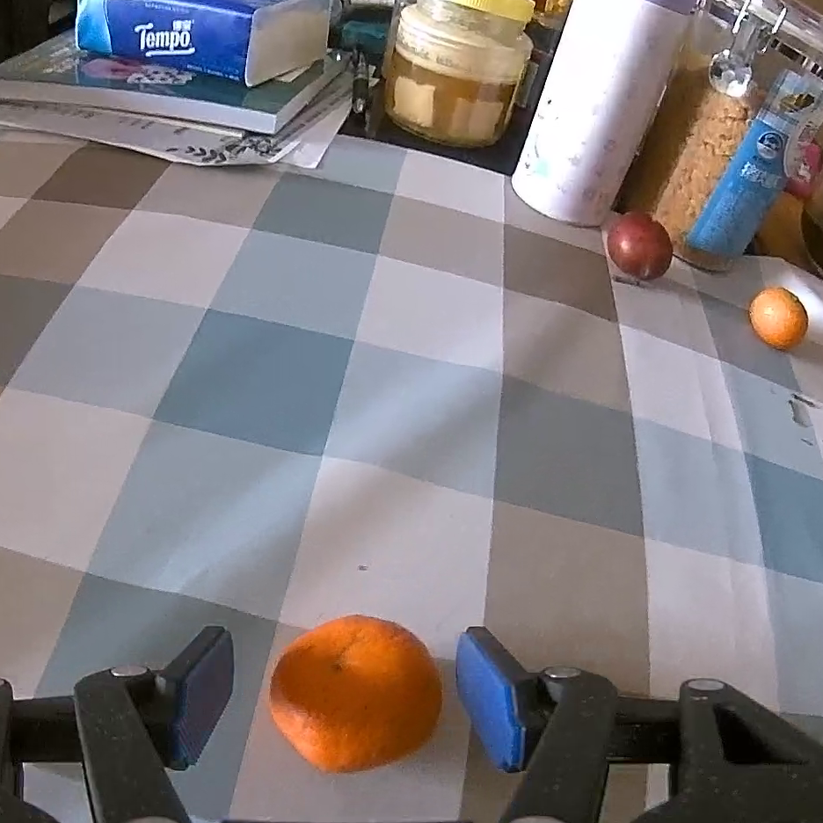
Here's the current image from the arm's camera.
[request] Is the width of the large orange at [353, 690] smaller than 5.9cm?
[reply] Yes.
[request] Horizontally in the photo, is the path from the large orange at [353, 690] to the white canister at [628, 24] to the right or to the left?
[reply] Right.
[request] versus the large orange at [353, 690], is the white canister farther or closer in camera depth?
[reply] Farther.
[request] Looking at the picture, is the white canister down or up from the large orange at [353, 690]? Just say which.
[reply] Up.
